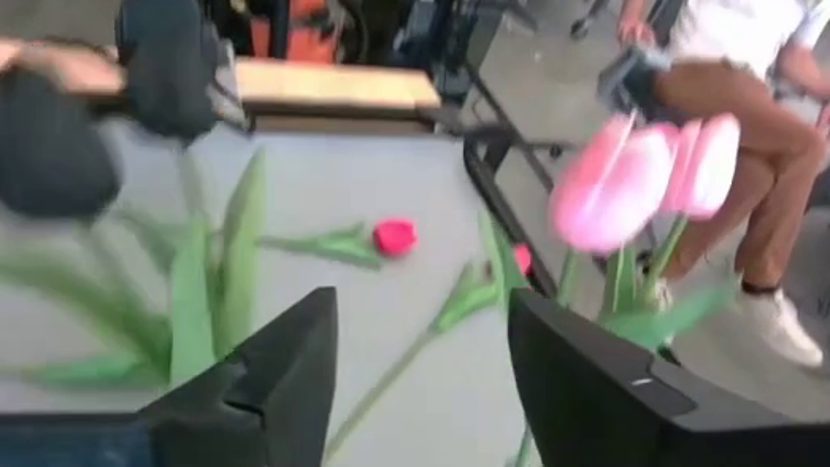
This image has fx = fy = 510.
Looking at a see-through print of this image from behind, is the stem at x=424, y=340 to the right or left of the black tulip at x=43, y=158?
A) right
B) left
B) left
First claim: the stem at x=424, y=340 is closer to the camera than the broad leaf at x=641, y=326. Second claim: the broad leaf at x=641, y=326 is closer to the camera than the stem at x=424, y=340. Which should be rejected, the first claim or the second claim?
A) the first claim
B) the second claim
A) the first claim
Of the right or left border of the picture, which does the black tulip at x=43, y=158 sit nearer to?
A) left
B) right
A) left
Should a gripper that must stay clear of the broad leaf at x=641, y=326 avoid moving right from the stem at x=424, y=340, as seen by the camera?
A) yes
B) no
A) yes
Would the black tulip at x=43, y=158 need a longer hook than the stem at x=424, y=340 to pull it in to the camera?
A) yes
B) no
B) no
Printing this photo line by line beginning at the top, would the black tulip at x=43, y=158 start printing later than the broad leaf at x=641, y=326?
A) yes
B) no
B) no
